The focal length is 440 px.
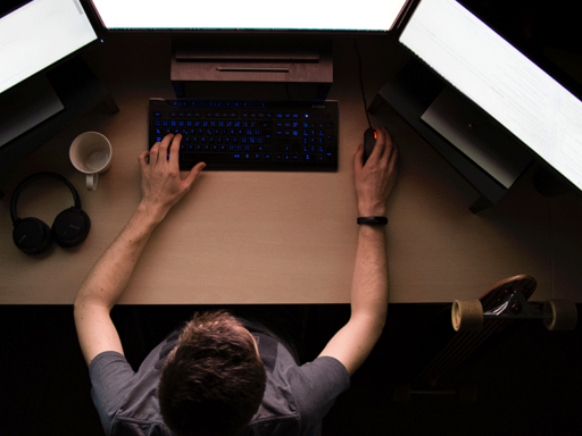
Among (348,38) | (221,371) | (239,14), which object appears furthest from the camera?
(348,38)

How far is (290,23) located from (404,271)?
2.02 ft

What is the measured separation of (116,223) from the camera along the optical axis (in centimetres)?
101

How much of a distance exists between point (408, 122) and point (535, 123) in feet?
0.83

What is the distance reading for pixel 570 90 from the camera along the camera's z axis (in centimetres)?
81

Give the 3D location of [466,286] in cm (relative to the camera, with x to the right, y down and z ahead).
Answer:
(41, 16, 107)

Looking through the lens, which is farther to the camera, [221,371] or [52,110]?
[52,110]

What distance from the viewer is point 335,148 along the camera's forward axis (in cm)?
107

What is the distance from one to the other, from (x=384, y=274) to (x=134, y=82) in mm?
763

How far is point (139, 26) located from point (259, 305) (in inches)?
30.4

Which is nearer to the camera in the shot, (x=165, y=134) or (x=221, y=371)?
(x=221, y=371)

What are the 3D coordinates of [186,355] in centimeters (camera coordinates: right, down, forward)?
(-18, 24, 76)

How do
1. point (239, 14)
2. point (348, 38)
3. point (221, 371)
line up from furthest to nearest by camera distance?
point (348, 38) > point (239, 14) > point (221, 371)

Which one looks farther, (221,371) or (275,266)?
(275,266)

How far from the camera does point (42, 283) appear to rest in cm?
97

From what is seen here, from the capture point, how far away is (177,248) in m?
1.01

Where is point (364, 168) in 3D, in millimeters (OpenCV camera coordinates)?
(169, -115, 1043)

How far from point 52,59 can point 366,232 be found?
784 mm

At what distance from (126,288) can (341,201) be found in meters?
0.55

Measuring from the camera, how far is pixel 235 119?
1.05 m

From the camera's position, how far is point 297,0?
0.87m

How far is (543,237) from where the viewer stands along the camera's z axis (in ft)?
3.62

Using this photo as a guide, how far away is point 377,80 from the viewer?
112 cm
